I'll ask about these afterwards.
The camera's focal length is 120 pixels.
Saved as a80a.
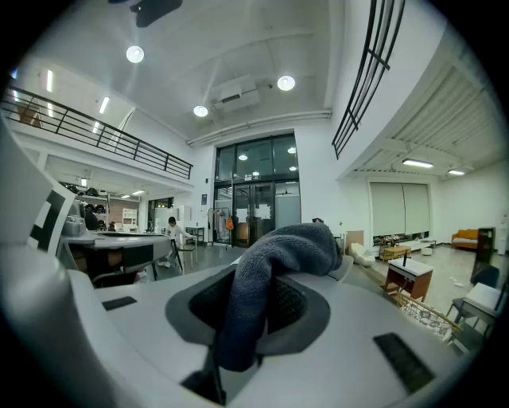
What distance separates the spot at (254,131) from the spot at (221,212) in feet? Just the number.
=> 11.4
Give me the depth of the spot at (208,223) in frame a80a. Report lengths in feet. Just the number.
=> 15.4
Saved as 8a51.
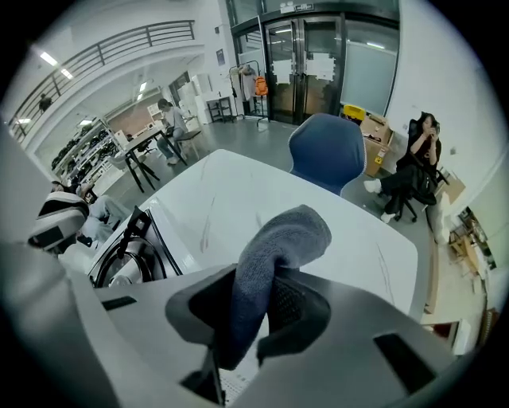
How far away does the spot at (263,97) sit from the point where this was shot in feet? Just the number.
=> 8.0
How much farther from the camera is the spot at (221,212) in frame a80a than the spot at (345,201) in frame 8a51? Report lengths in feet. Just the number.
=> 13.6
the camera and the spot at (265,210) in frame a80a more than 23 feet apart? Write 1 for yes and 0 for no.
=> 0
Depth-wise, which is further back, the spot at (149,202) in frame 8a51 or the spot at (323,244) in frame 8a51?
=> spot at (149,202) in frame 8a51
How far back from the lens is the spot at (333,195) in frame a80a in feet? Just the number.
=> 10.9
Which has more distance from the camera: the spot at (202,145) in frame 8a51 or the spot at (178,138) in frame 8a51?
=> spot at (202,145) in frame 8a51
